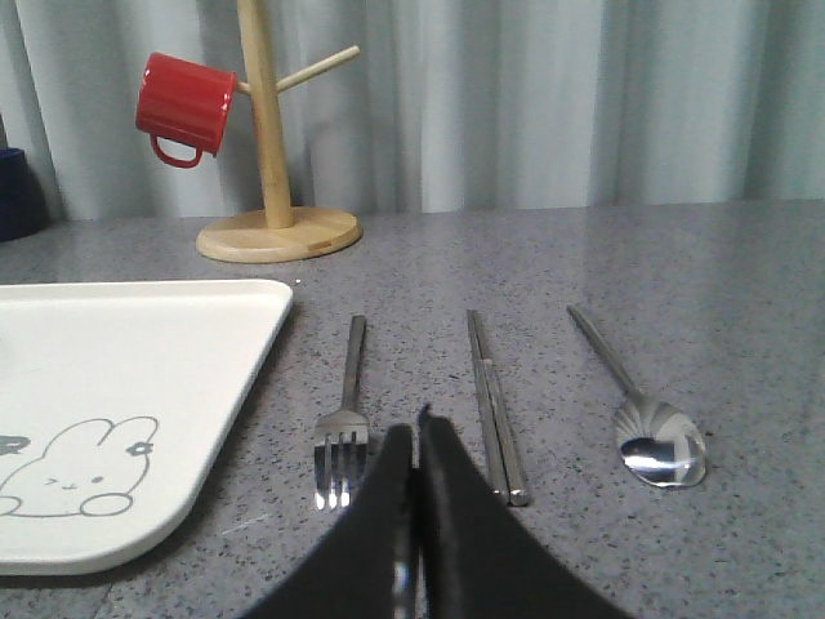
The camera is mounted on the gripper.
Relative to the camera, the slim shiny utensil at (660,444) sits at a depth of 27cm.
To center on the slim shiny utensil at (660,444), the arm must translate right.
